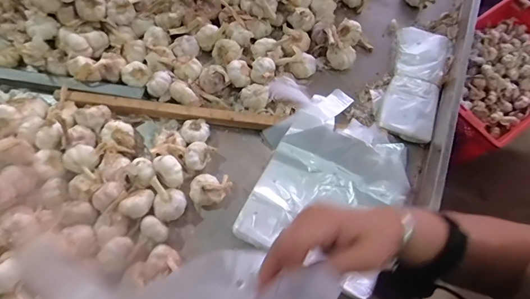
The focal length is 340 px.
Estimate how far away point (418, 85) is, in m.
0.639
